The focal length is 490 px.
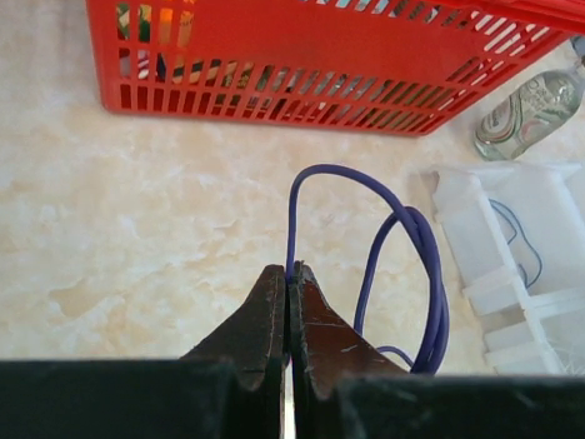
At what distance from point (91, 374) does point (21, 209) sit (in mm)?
429

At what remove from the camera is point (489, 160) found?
24.77 inches

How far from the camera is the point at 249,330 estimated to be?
0.094 meters

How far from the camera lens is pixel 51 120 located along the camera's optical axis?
1.467 feet

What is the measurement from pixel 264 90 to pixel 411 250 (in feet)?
0.761

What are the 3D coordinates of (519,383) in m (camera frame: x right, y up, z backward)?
(0.016, -0.011, -0.034)

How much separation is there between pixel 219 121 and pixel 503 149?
1.150 ft

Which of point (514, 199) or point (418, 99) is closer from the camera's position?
point (418, 99)

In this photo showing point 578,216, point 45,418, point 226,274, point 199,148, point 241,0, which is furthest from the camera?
point 578,216

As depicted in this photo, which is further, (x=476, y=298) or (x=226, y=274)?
(x=476, y=298)

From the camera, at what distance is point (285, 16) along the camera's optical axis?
36.4cm

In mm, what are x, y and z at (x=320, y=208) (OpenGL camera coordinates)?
(29, 12, -513)

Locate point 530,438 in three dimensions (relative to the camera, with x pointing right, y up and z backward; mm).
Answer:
(15, -14, -31)

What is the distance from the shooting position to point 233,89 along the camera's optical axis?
447 mm

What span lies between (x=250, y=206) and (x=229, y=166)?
48 mm

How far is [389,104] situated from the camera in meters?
0.512

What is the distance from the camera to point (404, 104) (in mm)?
519

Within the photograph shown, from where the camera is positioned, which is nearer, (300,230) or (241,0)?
(241,0)

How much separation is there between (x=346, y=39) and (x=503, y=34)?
15.3 centimetres

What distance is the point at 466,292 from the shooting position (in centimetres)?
52.8

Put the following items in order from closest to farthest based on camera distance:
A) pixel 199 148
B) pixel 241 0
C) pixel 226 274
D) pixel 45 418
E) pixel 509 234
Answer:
pixel 45 418 < pixel 241 0 < pixel 226 274 < pixel 199 148 < pixel 509 234

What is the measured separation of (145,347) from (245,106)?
242 millimetres

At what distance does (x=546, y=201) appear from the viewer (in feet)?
1.800
